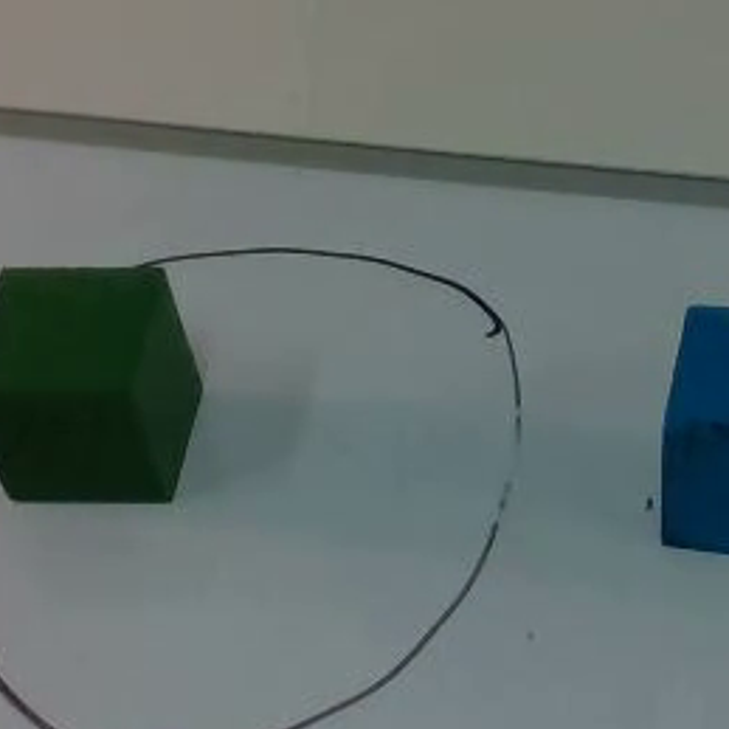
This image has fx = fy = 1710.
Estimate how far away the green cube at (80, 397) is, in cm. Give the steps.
Real size ≈ 6.6 cm
Opposite edges: (80, 268), (80, 499)
Size in the image = 499 - 268 = 231 px
Distance from the camera = focal length · real size / size in the image = 1710 · 6.6 / 231 = 48.9 cm
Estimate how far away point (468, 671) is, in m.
0.460
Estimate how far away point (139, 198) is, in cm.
60.5
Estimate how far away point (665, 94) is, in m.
0.638
